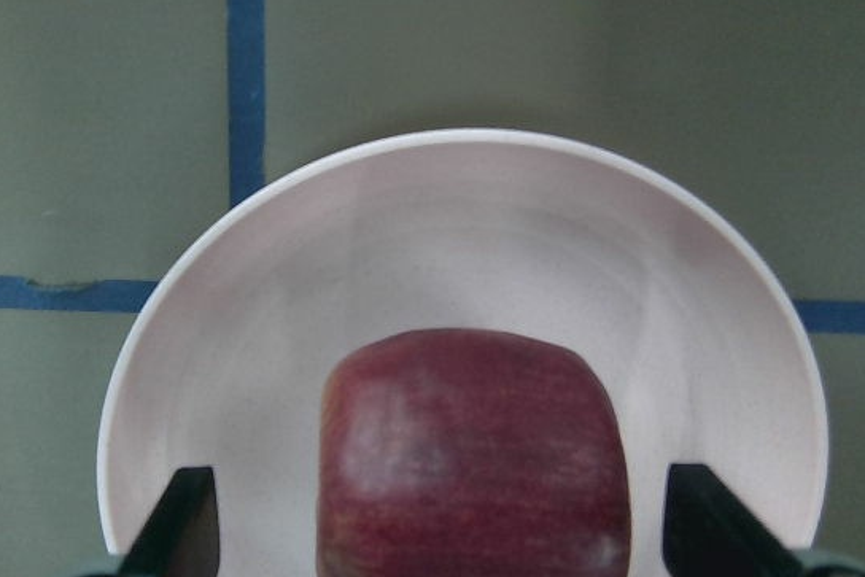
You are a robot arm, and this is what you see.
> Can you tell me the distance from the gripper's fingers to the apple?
0.018 meters
